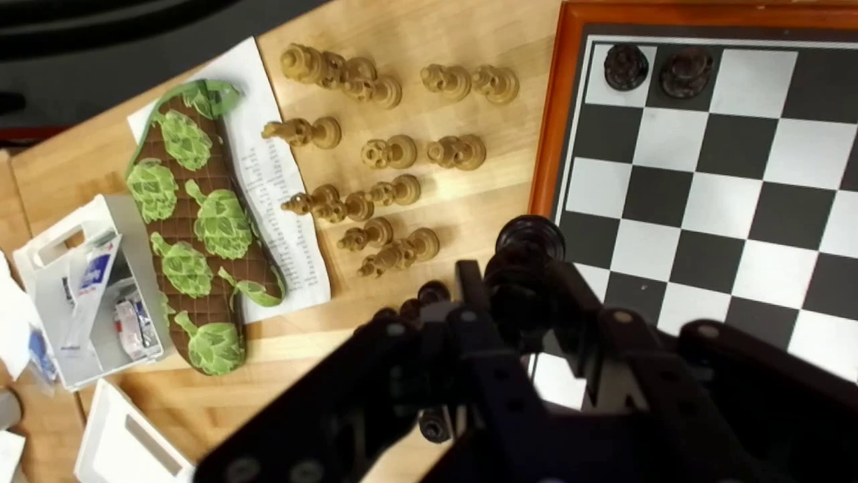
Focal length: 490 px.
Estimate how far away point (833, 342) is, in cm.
32.0
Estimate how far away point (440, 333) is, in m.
0.126
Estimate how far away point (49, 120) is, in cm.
217.4
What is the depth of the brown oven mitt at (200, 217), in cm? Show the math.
Actual size ≈ 30.2 cm
Opposite edges: (171, 90), (236, 367)
Size in the image = √((236 - 171)² + (367 - 90)²) = 285 px
Distance from the camera = focal length · actual size / size in the image = 490 · 30.2 / 285 = 51.9 cm
